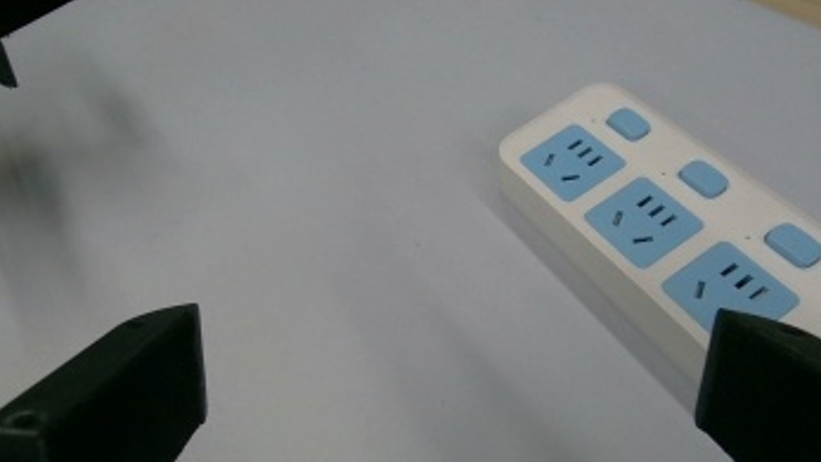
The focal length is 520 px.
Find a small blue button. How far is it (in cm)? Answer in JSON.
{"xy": [789, 240], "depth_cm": 19.1}
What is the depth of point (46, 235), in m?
0.319
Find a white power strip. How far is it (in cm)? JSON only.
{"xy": [692, 245], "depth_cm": 20.0}
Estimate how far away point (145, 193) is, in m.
0.319
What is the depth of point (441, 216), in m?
0.264
